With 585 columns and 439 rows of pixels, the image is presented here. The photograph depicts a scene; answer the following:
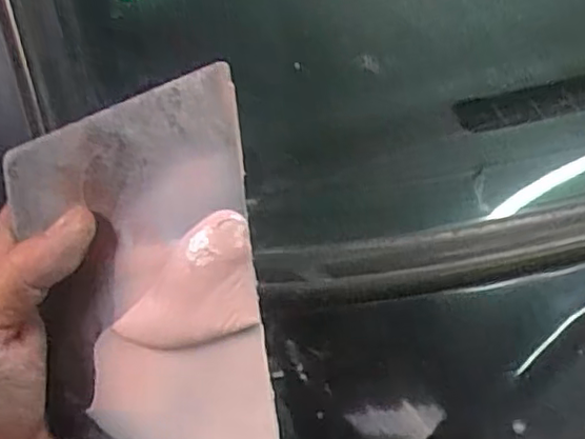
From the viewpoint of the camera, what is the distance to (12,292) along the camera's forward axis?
0.237 metres

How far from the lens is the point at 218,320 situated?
234 mm

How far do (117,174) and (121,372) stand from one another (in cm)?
7.3

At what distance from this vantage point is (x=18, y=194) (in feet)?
0.865

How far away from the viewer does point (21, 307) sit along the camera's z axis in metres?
0.243

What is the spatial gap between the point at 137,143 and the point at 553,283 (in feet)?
0.646

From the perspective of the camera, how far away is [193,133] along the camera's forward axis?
0.241m

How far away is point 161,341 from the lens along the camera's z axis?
24.4 centimetres

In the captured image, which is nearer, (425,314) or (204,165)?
(204,165)

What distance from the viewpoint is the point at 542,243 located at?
315 mm

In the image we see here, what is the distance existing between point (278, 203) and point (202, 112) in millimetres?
97

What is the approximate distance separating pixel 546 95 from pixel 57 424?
30.6 centimetres

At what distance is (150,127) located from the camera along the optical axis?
24.4 cm

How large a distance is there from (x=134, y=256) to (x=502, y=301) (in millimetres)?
169

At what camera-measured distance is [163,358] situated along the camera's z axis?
0.245 metres

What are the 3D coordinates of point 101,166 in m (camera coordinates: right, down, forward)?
(-0.069, -0.019, 0.252)

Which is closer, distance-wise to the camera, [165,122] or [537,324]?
[165,122]

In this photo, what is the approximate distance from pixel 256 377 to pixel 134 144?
94mm

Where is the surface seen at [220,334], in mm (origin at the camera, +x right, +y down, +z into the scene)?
(-25, 40, 235)

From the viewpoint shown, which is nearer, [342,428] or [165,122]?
[165,122]

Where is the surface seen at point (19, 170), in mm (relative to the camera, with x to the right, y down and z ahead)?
(-102, -18, 261)
